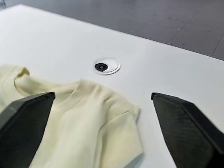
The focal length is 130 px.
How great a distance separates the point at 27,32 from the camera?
40.2 cm

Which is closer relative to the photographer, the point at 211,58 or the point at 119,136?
the point at 119,136

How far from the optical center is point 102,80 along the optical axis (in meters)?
0.238

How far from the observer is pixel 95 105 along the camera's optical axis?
0.621ft

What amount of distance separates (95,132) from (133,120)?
55 mm

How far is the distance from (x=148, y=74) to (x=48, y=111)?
200mm

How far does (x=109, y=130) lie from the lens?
0.169 m

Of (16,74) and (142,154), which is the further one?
(16,74)

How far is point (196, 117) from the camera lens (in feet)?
0.209

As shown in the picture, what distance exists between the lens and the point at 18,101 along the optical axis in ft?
0.218

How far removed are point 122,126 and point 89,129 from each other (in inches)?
1.75

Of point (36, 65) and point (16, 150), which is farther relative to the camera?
point (36, 65)

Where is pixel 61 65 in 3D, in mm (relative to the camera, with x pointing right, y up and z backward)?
(-108, 39, -274)

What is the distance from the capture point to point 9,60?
29.3 centimetres

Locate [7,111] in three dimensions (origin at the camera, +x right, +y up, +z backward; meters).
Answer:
(-0.050, -0.013, -0.059)

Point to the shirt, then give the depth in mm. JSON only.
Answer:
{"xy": [87, 118], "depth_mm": 176}

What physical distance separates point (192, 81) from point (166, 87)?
4.9 centimetres

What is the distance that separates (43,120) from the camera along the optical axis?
80 mm
